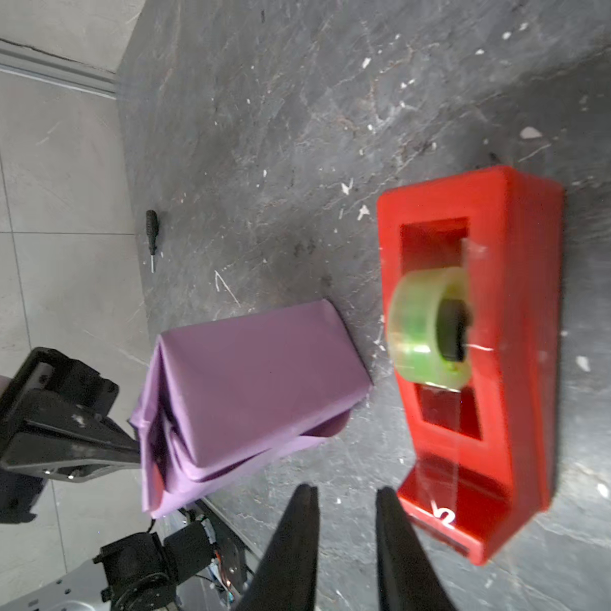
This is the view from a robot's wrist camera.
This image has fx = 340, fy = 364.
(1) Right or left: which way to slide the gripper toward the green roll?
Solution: right
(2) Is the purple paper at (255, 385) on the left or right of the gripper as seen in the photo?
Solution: left
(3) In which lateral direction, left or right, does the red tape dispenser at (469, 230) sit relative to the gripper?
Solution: right
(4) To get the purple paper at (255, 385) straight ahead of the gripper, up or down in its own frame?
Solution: down
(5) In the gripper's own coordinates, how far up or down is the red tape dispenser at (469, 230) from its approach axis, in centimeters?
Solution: up 5.5 centimeters
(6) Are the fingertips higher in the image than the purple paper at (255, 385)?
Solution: no
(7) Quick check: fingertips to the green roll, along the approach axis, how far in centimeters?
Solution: 5.2 centimeters
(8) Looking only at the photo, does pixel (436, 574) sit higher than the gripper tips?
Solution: no
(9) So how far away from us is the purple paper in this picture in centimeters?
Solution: 20.5 centimeters
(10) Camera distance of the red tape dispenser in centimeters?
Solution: 12.4 centimeters
